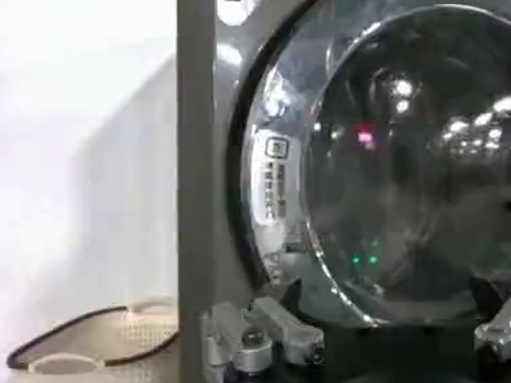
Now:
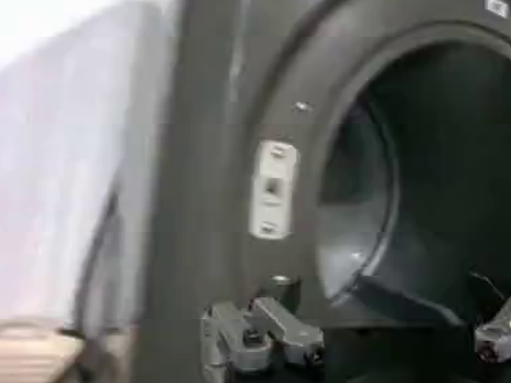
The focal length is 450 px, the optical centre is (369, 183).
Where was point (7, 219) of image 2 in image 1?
[133, 227]
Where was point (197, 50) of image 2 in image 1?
[190, 92]
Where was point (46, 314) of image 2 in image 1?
[171, 296]
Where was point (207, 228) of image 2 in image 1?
[212, 211]
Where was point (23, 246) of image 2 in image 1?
[147, 246]
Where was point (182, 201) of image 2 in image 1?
[195, 195]
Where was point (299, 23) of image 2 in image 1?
[256, 57]
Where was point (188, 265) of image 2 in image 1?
[204, 237]
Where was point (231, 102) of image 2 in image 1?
[214, 123]
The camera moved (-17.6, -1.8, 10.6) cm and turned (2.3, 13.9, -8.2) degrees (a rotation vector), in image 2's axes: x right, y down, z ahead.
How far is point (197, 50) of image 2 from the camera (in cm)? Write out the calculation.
Same point in image 1: (190, 92)
Lens distortion: small
Without the rotation = (190, 92) rotated by (-2.3, -13.9, 8.2) degrees = (66, 63)
Disparity in x = 66 - 197 = -131 px
Pixels from centre = 66 - 369 = -303 px
Depth = (focal length * move right - pixels from centre * move ahead) / disparity = (450 * (-17.6) - (-303) * 10.6) / (-131) = (-7920 - (-3211.8)) / (-131) = -4708.2 / (-131) = 35.9 cm
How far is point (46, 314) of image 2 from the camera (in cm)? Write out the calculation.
Same point in image 1: (171, 296)
Lens distortion: small
Without the rotation = (171, 296) rotated by (-2.3, -13.9, 8.2) degrees = (0, 292)
Disparity in x = 0 - 46 = -46 px
Pixels from centre = 0 - 369 = -369 px
Depth = (focal length * move right - pixels from centre * move ahead) / disparity = (450 * (-17.6) - (-369) * 10.6) / (-46) = (-7920 - (-3911.4)) / (-46) = -4008.6 / (-46) = 87.1 cm
